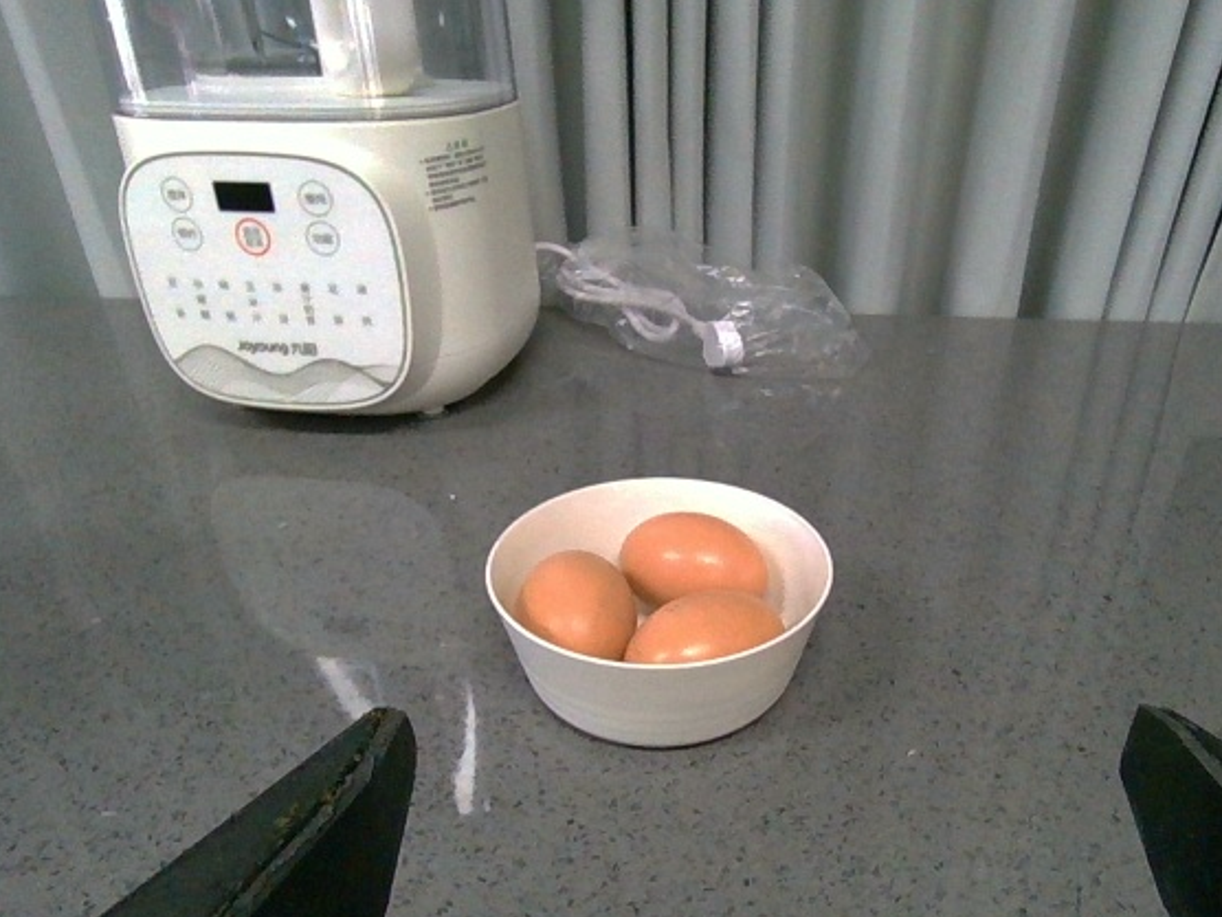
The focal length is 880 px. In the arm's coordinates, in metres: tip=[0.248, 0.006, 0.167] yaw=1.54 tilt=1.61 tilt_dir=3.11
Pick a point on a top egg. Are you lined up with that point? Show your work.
Top egg: pixel (682, 553)
Spot straight below the gripper: below the image
Error right in the image ≈ -0.009 m
Error up in the image ≈ 0.207 m
Image right, in the arm's axes = (cos(yaw), sin(yaw)) = (cos(1.54), sin(1.54)) = (0.031, 1.000)
Image up, in the arm's axes = (-sin(yaw), cos(yaw)) = (-1.000, 0.031)
Move = error right · image right + error up · image up = -0.009 · (0.031, 1.000) + 0.207 · (-1.000, 0.031) = (-0.207, -0.003) m
New position = tip + move = (0.248, 0.006) + (-0.207, -0.003) = (0.041, 0.003) m
Length of the move = √((-0.207)² + (-0.003)²) = 0.207 m
Lined up (within 0.02 m)? 0.207 ≥ 0.02, so no
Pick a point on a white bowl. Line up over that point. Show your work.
White bowl: pixel (623, 702)
Spot straight below the gripper: below the image
Error right in the image ≈ -0.028 m
Error up in the image ≈ 0.136 m
Image right, in the arm's axes = (cos(yaw), sin(yaw)) = (cos(1.54), sin(1.54)) = (0.031, 1.000)
Image up, in the arm's axes = (-sin(yaw), cos(yaw)) = (-1.000, 0.031)
Move = error right · image right + error up · image up = -0.028 · (0.031, 1.000) + 0.136 · (-1.000, 0.031) = (-0.137, -0.024) m
New position = tip + move = (0.248, 0.006) + (-0.137, -0.024) = (0.111, -0.018) m
Length of the move = √((-0.137)² + (-0.024)²) = 0.139 m
Lined up already (within 0.02 m)? 0.139 ≥ 0.02, so no
